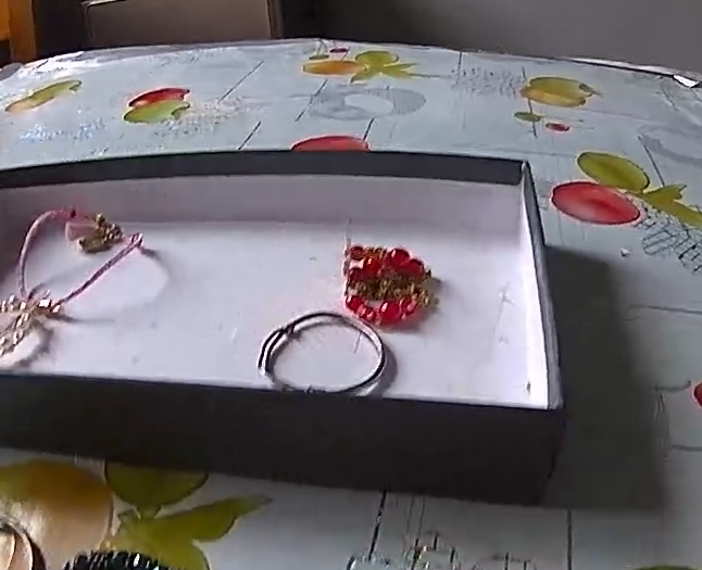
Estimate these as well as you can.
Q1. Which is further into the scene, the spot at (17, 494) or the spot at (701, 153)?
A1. spot at (701, 153)

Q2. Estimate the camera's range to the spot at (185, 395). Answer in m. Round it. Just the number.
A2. 0.19

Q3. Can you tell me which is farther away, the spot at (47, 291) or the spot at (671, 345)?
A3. spot at (47, 291)

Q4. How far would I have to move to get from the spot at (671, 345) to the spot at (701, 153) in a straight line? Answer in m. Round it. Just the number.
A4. 0.25

